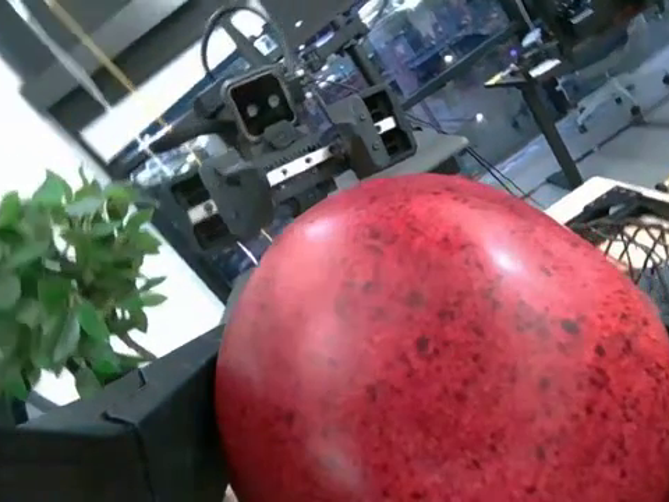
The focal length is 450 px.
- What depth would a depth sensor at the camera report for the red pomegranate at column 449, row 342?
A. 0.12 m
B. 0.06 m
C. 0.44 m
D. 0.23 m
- B
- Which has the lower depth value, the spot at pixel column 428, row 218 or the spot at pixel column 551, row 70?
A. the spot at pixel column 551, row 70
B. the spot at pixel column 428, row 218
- B
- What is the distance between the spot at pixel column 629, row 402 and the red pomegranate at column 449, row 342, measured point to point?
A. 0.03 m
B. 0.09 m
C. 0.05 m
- A
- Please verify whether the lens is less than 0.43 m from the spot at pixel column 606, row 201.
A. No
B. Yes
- A
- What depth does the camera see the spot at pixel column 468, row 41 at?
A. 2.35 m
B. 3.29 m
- B
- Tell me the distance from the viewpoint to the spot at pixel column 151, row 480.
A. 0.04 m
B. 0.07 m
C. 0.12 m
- B
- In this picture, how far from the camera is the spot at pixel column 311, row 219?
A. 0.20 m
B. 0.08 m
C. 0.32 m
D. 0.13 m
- B
